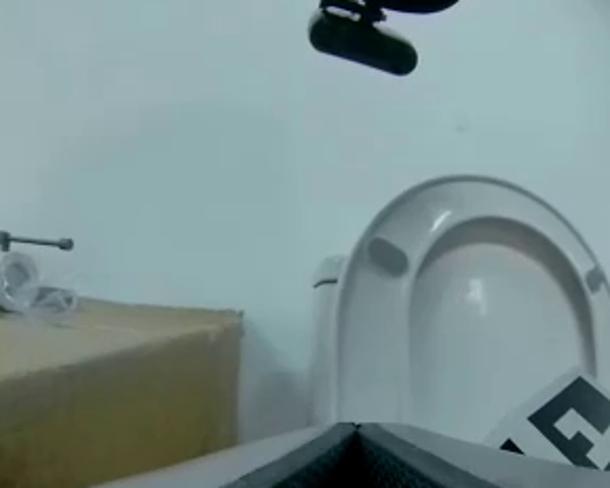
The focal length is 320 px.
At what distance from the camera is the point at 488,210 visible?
0.302 m

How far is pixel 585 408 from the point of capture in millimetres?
92

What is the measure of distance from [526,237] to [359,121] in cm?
36.2

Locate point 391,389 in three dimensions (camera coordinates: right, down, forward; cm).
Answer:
(6.8, 11.8, 23.5)

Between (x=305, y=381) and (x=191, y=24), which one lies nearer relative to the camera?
(x=305, y=381)

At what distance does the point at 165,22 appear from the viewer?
569 mm

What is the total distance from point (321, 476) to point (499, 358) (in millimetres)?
264

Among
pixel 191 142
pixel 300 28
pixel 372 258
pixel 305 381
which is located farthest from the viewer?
pixel 300 28

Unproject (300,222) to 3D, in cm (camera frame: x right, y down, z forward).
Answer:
(-0.7, -3.4, 50.4)

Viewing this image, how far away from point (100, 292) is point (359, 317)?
0.413m

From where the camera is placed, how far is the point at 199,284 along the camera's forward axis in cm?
47.1

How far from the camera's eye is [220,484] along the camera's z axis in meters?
0.064

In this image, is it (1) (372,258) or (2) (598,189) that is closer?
(1) (372,258)

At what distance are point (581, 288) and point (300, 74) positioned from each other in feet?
1.849

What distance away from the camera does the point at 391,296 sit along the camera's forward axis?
261 mm

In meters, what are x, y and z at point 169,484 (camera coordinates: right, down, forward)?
(-0.035, 0.058, 0.064)

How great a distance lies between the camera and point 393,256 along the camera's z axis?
27.2 cm

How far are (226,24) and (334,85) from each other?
0.847ft

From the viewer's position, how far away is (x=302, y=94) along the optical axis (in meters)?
0.556

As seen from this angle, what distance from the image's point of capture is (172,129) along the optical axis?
519 mm

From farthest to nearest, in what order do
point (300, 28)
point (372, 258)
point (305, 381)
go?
point (300, 28) → point (305, 381) → point (372, 258)

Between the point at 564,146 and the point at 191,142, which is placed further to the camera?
the point at 564,146

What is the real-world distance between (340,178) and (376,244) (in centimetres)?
27.5
